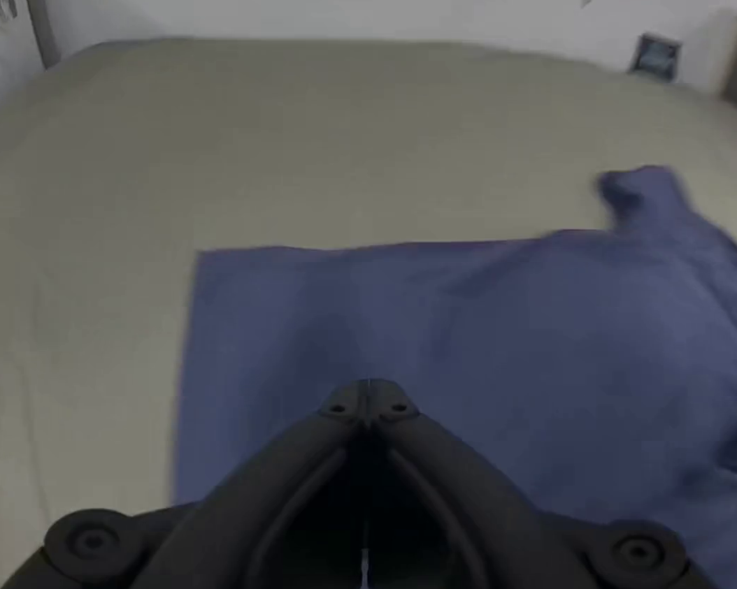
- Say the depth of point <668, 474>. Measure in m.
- ~0.227 metres
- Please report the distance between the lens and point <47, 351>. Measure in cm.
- ~27.4 centimetres
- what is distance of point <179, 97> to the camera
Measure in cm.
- ~56.0 centimetres
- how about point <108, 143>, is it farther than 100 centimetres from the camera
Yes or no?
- No
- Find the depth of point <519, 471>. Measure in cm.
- ~24.5 centimetres
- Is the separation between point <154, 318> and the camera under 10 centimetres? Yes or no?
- No
